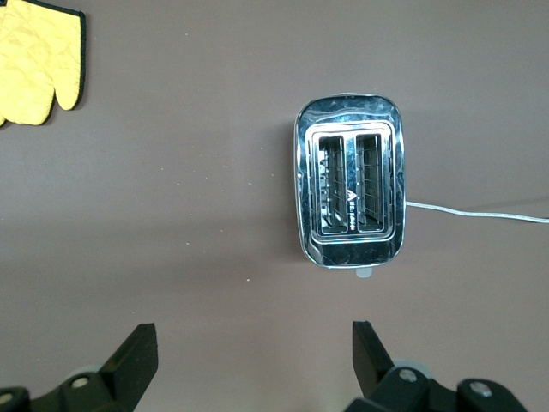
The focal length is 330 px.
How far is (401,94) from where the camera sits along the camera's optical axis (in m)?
0.62

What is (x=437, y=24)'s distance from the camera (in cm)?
60.4

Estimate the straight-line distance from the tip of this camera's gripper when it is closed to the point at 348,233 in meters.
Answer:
0.33

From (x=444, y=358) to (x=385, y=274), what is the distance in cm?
22.0

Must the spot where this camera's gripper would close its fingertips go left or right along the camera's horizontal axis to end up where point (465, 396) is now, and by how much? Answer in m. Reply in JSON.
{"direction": "right", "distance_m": 0.064}

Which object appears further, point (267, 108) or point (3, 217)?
point (3, 217)

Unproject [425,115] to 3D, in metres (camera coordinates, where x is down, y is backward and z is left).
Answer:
(-0.174, -0.624, -0.281)

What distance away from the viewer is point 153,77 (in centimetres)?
63.6

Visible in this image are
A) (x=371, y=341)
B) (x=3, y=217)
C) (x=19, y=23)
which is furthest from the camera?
(x=3, y=217)

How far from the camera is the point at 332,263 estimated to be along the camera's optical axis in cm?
48.2

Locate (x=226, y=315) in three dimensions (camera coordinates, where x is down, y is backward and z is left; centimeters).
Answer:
(22.4, -68.6, 10.3)

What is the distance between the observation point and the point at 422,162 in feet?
2.08

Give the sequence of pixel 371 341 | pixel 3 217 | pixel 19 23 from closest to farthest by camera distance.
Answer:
pixel 371 341, pixel 19 23, pixel 3 217

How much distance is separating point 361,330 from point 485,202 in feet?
2.03

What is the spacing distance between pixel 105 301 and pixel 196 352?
0.22 m

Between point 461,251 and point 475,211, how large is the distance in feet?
0.27

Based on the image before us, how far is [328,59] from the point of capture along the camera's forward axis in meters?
0.62

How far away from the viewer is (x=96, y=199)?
668 millimetres

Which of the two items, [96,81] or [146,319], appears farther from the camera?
[146,319]

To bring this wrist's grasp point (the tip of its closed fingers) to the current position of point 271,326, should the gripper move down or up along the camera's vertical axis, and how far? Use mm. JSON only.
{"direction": "down", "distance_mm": 187}

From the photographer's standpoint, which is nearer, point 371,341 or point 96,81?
point 371,341

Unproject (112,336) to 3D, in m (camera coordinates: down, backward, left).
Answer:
(0.276, -0.701, 0.349)

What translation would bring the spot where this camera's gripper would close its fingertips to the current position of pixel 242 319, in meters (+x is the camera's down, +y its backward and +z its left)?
(0.173, -0.522, 0.060)

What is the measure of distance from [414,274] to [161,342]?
1.779 ft

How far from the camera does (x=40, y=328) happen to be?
705 mm

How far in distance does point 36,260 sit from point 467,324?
0.90 metres

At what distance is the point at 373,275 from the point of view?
0.67 m
